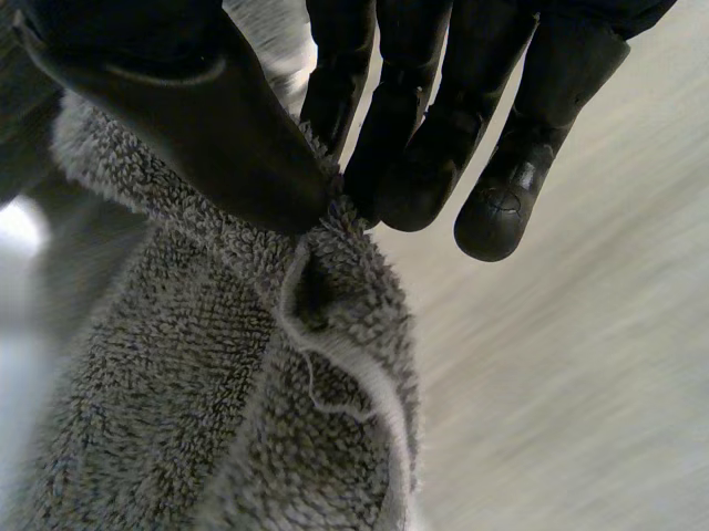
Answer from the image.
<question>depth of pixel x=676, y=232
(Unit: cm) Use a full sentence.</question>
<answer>In camera coordinates, pixel x=676, y=232 has a depth of 51 centimeters.</answer>
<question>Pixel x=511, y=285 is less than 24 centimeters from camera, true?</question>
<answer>nope</answer>
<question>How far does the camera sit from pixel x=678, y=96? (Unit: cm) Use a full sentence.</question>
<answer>From where the picture was taken, pixel x=678, y=96 is about 55 centimeters away.</answer>
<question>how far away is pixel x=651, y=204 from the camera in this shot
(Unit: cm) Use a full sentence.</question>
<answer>Along the camera's viewing axis, pixel x=651, y=204 is 53 centimeters out.</answer>
